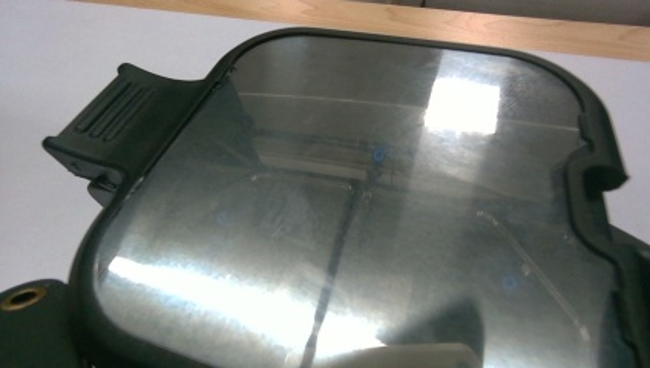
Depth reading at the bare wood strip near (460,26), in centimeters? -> About 25.8cm from the camera.
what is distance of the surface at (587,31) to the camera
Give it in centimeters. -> The surface at (587,31) sits about 24.3cm away.
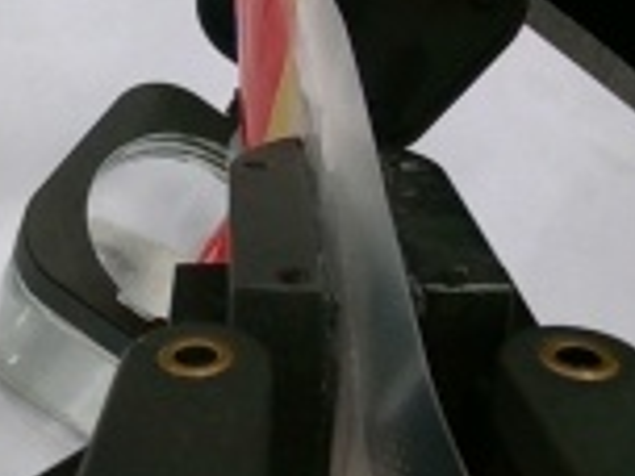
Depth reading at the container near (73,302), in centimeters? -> About 21.3cm from the camera.
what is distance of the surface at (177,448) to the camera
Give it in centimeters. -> The surface at (177,448) sits about 6.7cm away.
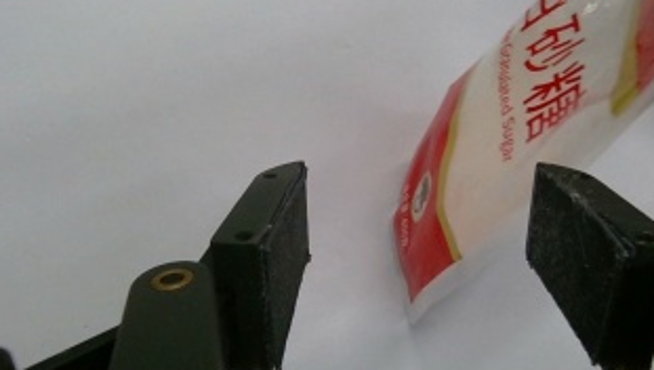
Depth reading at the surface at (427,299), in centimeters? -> About 15.9cm from the camera.
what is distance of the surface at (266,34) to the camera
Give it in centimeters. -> The surface at (266,34) sits about 26.9cm away.
